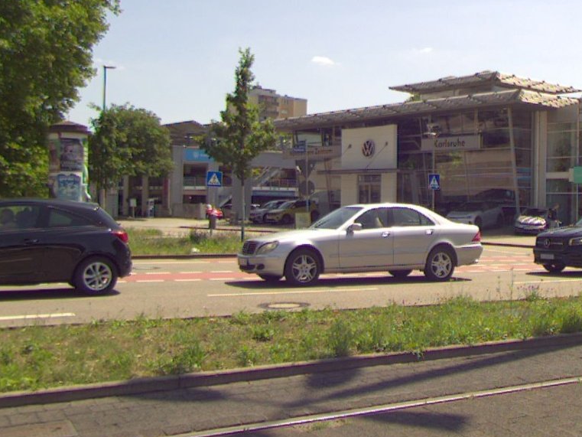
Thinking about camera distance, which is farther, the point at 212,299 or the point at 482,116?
the point at 482,116

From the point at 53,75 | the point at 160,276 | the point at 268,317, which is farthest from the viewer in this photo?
the point at 53,75

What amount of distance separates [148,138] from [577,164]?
1854 inches

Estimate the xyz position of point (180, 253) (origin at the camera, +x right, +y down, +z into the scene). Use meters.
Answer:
(-3.07, 0.94, 21.95)

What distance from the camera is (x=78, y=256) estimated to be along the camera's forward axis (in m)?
12.1

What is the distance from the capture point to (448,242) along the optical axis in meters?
15.0

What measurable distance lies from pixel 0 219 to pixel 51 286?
4.47 ft

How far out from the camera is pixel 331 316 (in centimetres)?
823

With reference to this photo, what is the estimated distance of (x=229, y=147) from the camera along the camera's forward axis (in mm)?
27141

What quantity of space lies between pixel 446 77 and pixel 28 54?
3027 centimetres

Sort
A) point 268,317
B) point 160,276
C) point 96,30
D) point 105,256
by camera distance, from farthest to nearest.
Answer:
1. point 96,30
2. point 160,276
3. point 105,256
4. point 268,317

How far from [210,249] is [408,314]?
1451cm

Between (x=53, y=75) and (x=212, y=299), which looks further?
(x=53, y=75)

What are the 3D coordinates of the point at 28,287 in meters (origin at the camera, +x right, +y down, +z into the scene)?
(-4.09, 1.03, 12.56)

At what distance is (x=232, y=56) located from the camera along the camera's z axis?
26.9 m

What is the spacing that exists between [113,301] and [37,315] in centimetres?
142

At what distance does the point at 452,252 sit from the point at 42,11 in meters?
24.4

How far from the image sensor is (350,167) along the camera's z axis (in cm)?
5131

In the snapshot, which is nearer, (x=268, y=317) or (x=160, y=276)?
(x=268, y=317)

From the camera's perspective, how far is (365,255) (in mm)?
14272

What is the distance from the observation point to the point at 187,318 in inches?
337

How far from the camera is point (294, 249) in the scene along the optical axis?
44.9 feet

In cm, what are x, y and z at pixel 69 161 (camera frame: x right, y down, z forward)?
(-808, -205, 2905)
